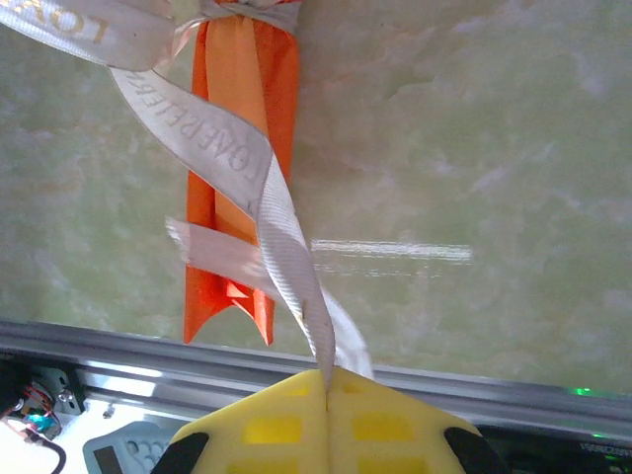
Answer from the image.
i need the depth for pixel (566, 223)
24.0 cm
What depth does the camera see pixel (419, 100) at?
23.2 cm
How far off is pixel (163, 173) from whoever took this picture?
29.4 cm
Are the camera and pixel (33, 332) separated by more than 100 cm?
no
Which one is more in the foreground, pixel (161, 240) or pixel (421, 108)?
pixel (421, 108)
Could you estimate how far pixel (193, 300) is from the camera?
22.9 cm
